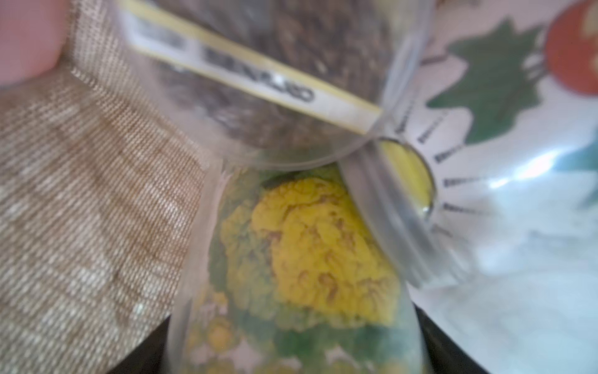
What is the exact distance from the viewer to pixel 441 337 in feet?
0.223

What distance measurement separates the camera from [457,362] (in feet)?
0.193

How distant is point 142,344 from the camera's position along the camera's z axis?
0.066 metres

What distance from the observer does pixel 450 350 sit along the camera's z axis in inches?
2.46

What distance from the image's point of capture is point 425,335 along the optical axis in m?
0.070

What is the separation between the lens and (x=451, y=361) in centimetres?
6.0

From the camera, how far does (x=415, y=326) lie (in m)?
0.067
